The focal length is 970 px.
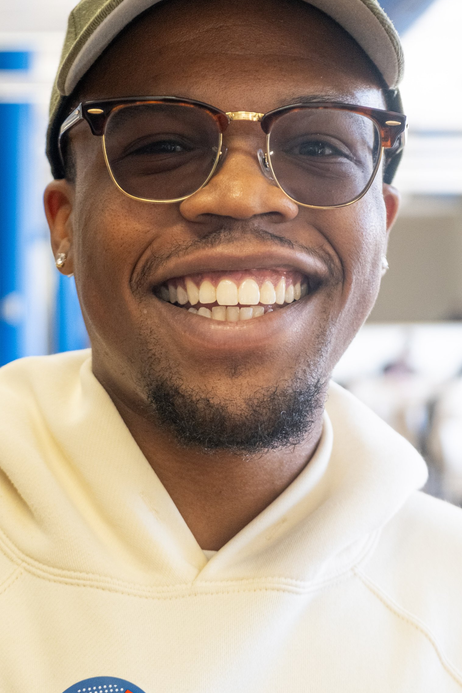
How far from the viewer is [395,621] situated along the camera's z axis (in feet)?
4.13

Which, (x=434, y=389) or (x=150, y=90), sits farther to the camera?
(x=434, y=389)

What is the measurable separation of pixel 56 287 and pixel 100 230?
15277 mm

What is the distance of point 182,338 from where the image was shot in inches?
47.8

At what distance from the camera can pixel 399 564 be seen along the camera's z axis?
132 cm

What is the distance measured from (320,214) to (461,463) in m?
6.16

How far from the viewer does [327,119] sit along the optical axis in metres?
1.25

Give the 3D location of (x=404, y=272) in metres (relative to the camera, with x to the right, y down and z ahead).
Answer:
(3.52, -1.49, 19.56)

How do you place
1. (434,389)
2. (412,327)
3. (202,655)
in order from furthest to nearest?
(412,327), (434,389), (202,655)

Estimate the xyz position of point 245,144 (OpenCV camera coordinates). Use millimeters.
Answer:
(19, -254, 1213)

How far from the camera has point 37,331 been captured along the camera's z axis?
10529 millimetres

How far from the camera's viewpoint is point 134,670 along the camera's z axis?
115 centimetres

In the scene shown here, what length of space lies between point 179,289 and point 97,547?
1.12 feet

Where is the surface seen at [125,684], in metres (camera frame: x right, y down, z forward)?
(-0.12, 0.40, 1.14)

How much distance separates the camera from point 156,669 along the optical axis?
1157 millimetres

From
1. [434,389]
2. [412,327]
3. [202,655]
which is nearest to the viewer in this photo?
[202,655]

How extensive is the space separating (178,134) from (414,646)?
0.72 meters

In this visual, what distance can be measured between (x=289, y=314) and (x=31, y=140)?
32.0 feet

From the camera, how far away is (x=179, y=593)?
122 centimetres

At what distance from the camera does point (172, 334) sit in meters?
1.21

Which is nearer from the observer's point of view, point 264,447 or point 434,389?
point 264,447

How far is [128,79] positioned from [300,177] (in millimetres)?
260
